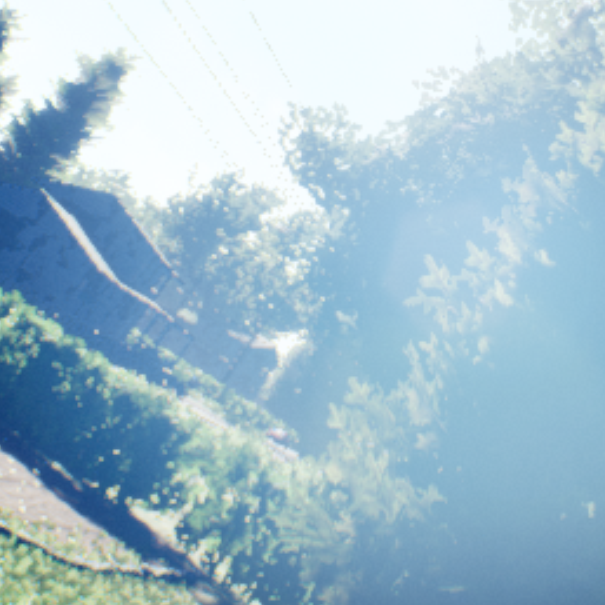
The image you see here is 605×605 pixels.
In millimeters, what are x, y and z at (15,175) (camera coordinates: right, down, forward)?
(-27732, -13557, 80562)

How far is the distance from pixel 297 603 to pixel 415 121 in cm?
1889

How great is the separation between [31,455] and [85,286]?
4409 cm

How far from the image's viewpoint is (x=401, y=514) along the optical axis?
9213mm

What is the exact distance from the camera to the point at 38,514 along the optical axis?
11.6 metres

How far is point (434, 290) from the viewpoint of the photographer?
25556mm

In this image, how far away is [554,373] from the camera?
364 inches

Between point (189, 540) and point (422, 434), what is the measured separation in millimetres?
4950

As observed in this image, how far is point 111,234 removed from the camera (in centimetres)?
6506

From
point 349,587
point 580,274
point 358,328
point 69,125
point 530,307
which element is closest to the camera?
point 530,307

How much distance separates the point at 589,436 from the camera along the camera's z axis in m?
8.94

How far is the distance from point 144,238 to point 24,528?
55943 millimetres

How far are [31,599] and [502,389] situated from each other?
17.9ft

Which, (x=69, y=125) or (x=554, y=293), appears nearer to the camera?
(x=554, y=293)

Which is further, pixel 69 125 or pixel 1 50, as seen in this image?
pixel 69 125

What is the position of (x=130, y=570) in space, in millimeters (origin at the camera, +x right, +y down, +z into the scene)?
(-2015, 3236, 11132)

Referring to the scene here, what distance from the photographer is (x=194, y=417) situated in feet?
50.3

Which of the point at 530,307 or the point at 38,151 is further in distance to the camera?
the point at 38,151

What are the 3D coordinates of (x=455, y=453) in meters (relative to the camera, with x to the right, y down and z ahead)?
(2.05, 1.86, 10.12)

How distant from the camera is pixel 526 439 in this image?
9725 millimetres

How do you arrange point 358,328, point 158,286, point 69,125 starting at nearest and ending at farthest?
point 358,328 < point 158,286 < point 69,125

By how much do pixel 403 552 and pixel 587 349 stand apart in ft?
11.6

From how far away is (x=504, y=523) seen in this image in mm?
8679
